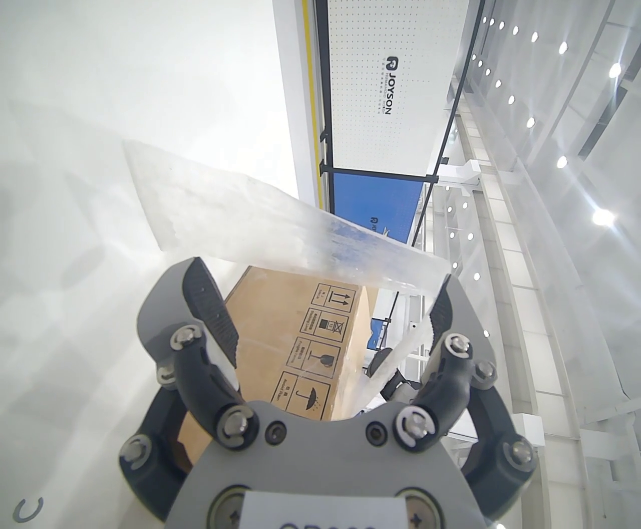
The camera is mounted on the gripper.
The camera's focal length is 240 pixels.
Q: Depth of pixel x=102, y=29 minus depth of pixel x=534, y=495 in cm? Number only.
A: -362
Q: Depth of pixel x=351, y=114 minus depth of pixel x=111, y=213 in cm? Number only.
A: 190
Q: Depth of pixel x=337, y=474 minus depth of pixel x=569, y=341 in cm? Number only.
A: -430
